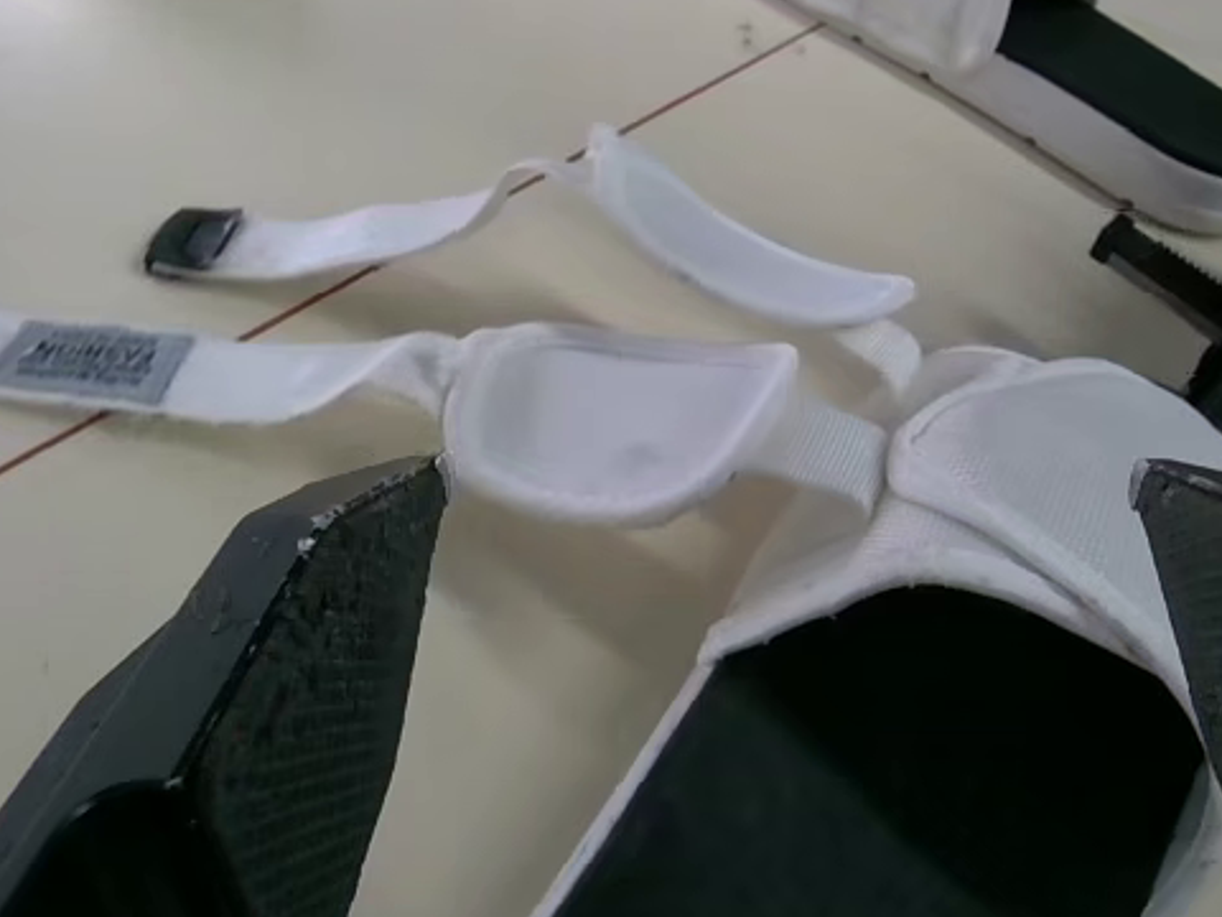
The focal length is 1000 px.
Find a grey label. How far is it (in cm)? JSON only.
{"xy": [85, 362], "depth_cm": 21.2}
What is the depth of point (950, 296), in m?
0.308
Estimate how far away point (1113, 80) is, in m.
0.375
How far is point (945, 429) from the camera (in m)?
0.168
